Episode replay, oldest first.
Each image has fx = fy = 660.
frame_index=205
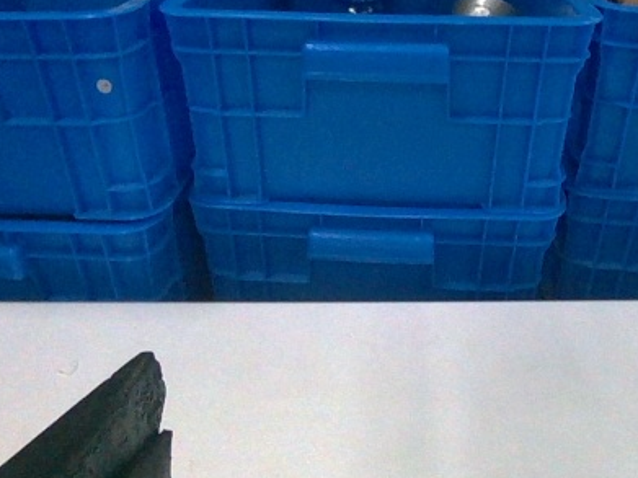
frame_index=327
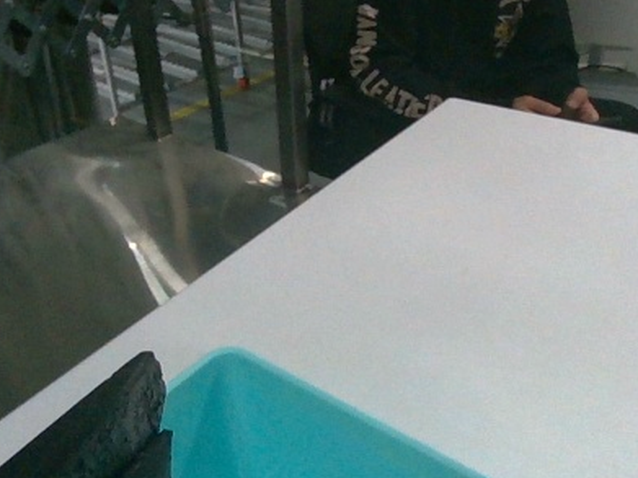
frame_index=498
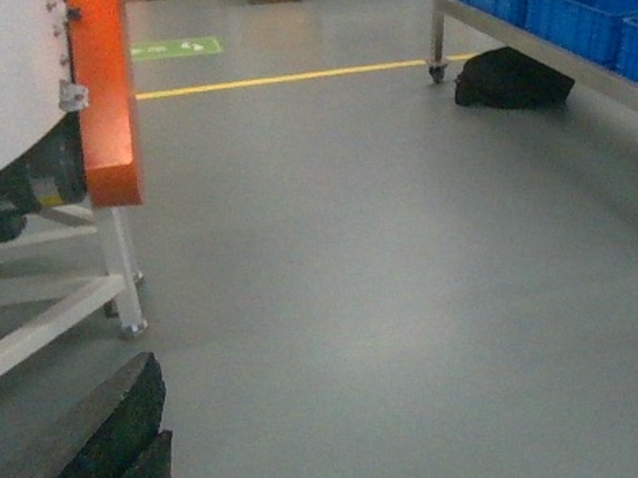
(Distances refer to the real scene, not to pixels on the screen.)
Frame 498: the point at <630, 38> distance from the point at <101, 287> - 59.8 in
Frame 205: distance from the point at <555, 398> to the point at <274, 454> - 7.1 in
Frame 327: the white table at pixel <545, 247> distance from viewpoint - 22.5 in
